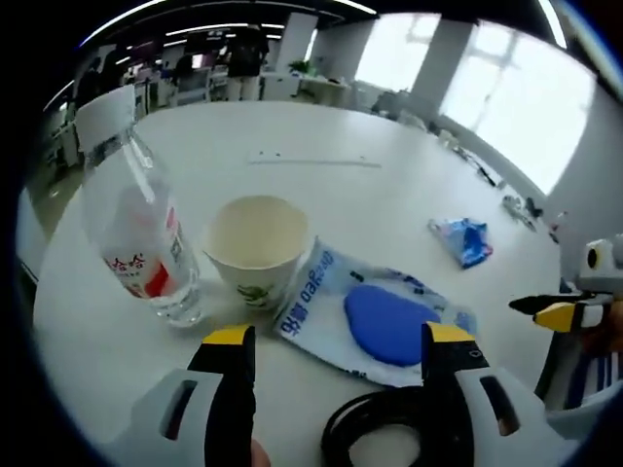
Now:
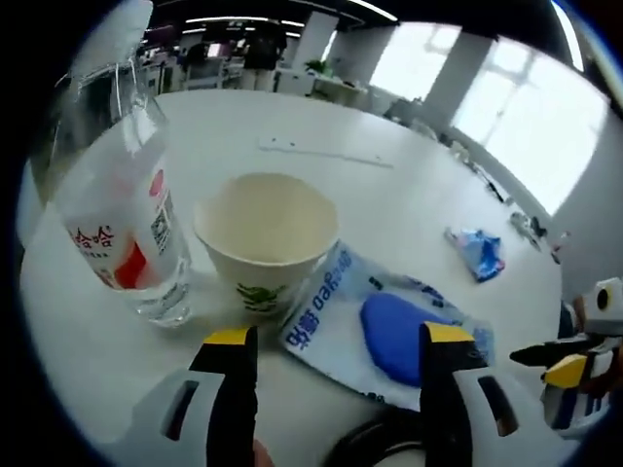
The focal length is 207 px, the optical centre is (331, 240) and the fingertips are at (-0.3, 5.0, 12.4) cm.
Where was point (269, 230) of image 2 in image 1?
[260, 240]
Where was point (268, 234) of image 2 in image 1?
[258, 244]
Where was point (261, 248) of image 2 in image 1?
[254, 255]
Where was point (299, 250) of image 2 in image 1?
[282, 254]
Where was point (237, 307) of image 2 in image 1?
[239, 304]
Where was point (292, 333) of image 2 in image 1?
[285, 322]
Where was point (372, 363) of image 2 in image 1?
[356, 345]
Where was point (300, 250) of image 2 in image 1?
[283, 254]
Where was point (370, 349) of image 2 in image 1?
[354, 334]
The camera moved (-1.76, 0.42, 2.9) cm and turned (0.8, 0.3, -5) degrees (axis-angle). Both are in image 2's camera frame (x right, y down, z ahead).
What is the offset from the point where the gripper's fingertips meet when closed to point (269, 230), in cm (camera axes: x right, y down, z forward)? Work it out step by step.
Match in image 1: (260, 240)
Lens distortion: too large to triangulate
Depth: about 13.5 cm
Right of the camera: about -4.2 cm
Down from the camera: about -0.7 cm
Offset = (right, down, depth) - fingertips = (-4.2, -0.7, 13.5) - (-0.3, 5.0, 12.4) = (-3.9, -5.7, 1.1) cm
Between the fingers? no
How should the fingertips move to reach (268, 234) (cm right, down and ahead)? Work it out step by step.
Match in image 1: (258, 244)
Lens distortion: too large to triangulate
Depth: about 13.7 cm
Right of the camera: about -4.3 cm
Down from the camera: about -0.3 cm
Offset = (right, down, depth) - fingertips = (-4.3, -0.3, 13.7) - (-0.3, 5.0, 12.4) = (-4.0, -5.3, 1.3) cm
Between the fingers? no
